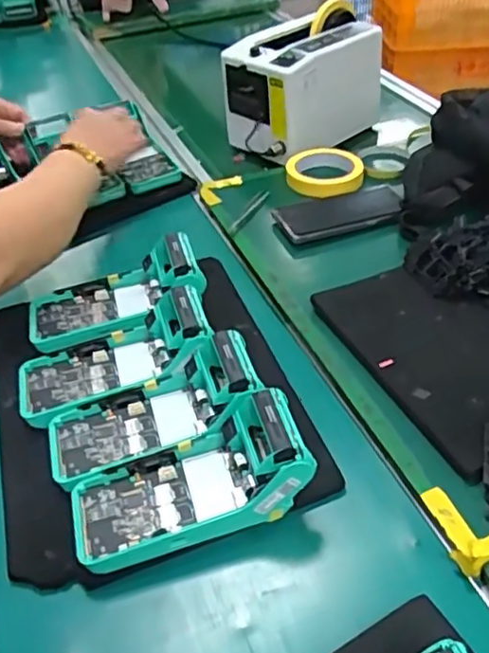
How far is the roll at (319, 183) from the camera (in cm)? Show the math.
Edges: (285, 173), (364, 173)
True size ≈ 10.2 cm
Size in the image = 364 - 285 = 79 px
Focal length ≈ 620 px
Depth = focal length · true size / size in the image = 620 · 10.2 / 79 = 80.1 cm
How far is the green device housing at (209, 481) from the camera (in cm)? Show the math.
Edges: (76, 550), (301, 436)
True size ≈ 18.4 cm
Size in the image = √((301 - 76)² + (550 - 436)²) = 252 px
Depth = focal length · true size / size in the image = 620 · 18.4 / 252 = 45.3 cm
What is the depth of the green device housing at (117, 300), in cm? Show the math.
Edges: (30, 341), (196, 259)
True size ≈ 18.1 cm
Size in the image = √((196 - 30)² + (341 - 259)²) = 185 px
Depth = focal length · true size / size in the image = 620 · 18.1 / 185 = 60.7 cm
